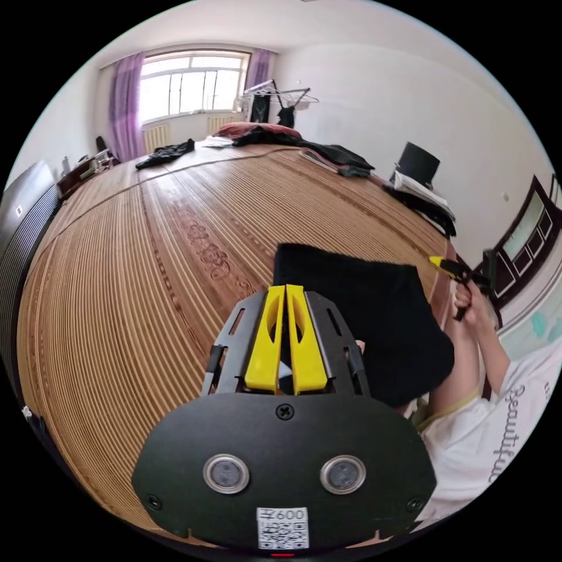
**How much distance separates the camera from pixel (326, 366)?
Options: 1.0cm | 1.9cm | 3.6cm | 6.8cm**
6.8cm

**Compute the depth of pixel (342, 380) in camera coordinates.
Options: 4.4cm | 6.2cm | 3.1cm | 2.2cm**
6.2cm

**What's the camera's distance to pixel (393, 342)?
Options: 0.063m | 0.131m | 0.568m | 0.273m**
0.273m

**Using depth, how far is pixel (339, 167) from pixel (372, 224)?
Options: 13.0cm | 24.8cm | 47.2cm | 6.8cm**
47.2cm

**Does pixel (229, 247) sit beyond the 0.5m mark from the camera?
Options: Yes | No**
No

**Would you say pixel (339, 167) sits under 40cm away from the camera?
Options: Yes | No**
No

